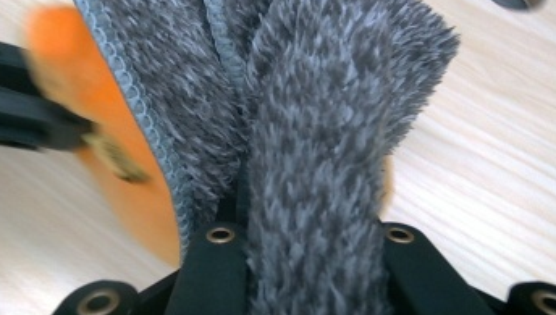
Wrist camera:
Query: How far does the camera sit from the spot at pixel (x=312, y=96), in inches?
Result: 3.0 inches
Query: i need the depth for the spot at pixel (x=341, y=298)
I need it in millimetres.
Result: 62 millimetres
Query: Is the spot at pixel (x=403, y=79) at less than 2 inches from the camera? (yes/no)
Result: No
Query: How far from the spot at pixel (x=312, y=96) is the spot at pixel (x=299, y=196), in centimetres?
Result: 2.3 centimetres
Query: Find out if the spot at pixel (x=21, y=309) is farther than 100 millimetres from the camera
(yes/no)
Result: Yes
